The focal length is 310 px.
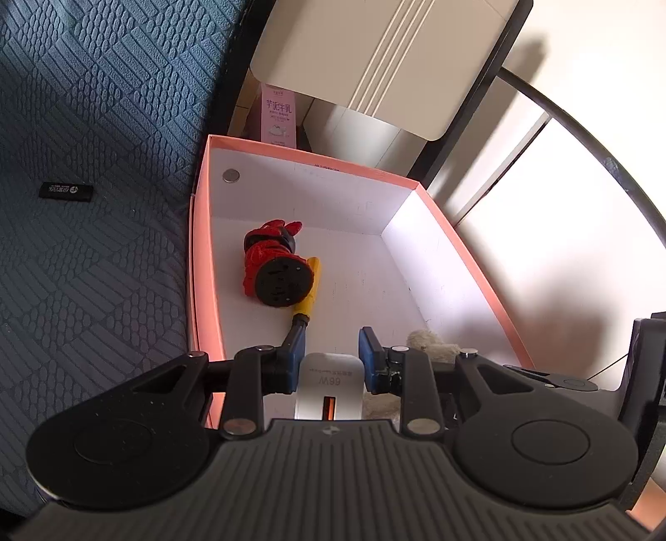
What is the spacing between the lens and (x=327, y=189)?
407 millimetres

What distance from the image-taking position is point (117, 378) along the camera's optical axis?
210 millimetres

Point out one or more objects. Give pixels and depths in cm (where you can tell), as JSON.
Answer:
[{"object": "blue quilted cover", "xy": [96, 167], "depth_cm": 30.0}, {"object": "box", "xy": [202, 266]}, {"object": "white charger", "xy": [329, 385], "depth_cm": 11.3}, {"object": "fluffy cream toy", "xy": [430, 346]}, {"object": "small black stick", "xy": [66, 192], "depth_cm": 28.5}, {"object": "screwdriver", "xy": [309, 301], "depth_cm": 34.5}]

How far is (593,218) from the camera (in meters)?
0.33

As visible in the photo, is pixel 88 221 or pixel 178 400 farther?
pixel 88 221

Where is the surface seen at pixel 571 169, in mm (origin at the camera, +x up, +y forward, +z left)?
(141, 360, -369)

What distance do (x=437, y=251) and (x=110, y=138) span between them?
45.1 centimetres

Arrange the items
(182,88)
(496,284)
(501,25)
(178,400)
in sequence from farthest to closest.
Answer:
(496,284) → (501,25) → (182,88) → (178,400)

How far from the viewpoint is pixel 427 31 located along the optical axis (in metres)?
0.30

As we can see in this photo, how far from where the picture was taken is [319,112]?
4.261 ft

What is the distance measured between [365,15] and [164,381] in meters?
0.37

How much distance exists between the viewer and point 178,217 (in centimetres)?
35.5

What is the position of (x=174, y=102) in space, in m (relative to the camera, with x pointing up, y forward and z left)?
(0.173, 0.278, 0.171)

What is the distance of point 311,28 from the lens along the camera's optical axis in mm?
264

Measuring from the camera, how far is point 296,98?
131.3cm

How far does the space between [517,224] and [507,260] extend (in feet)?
0.20

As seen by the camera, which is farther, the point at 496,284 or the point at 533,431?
the point at 496,284

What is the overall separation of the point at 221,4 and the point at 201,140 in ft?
0.52
